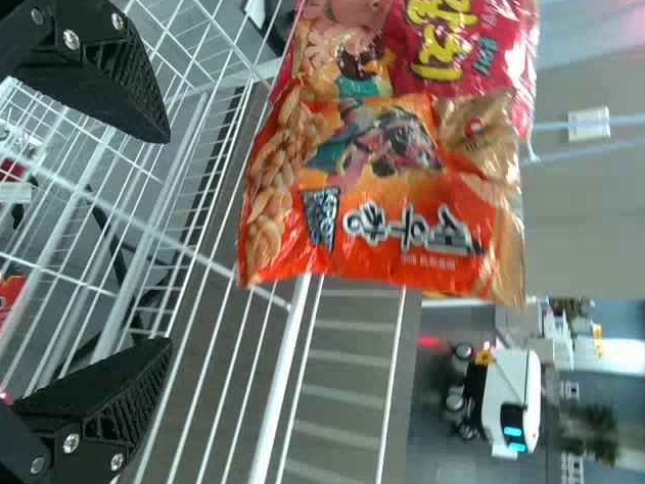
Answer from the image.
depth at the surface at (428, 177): 0.270 m
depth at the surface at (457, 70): 0.291 m
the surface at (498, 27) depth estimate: 0.296 m
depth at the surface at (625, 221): 1.202 m
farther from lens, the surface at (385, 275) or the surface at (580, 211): the surface at (580, 211)
